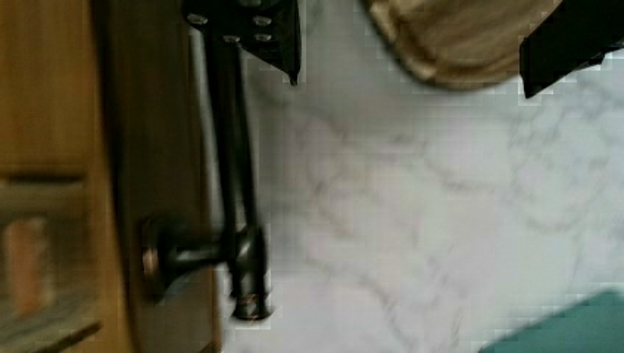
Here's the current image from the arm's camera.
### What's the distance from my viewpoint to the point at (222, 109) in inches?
10.4 inches.

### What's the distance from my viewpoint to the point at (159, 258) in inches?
9.9 inches.

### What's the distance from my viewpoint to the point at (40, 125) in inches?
9.1 inches.

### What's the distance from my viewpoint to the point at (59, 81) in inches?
9.0 inches.

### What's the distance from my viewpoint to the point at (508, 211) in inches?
12.6 inches.

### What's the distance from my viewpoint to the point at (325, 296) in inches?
13.4 inches.

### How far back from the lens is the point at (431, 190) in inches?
12.9 inches.

